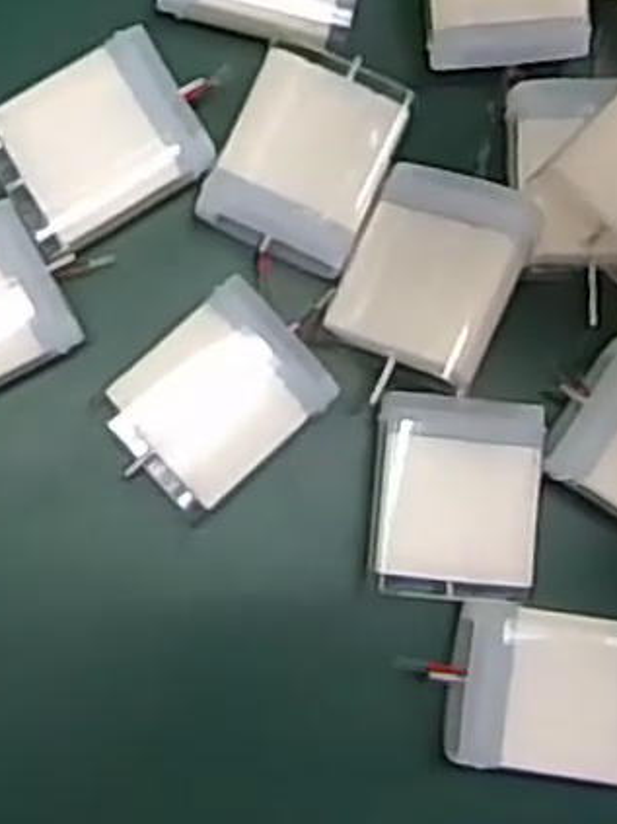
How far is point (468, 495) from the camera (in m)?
0.330
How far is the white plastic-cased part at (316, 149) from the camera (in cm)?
34.1
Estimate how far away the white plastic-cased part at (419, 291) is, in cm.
33.4
